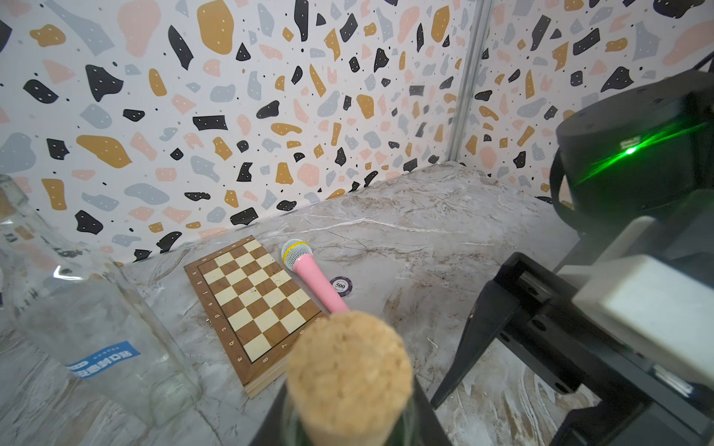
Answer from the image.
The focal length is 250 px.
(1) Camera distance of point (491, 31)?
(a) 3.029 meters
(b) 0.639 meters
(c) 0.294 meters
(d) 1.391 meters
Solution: b
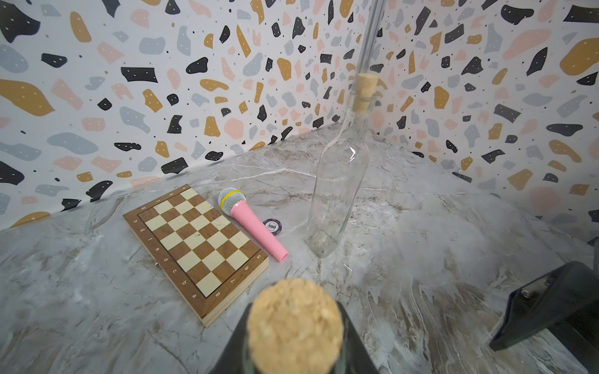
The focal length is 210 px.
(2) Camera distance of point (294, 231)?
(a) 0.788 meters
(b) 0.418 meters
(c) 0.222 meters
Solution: b
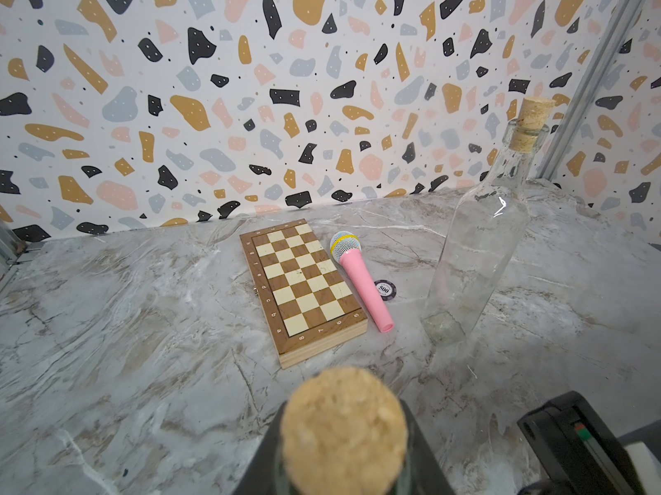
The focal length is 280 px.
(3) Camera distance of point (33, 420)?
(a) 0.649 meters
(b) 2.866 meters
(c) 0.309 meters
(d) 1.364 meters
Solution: c
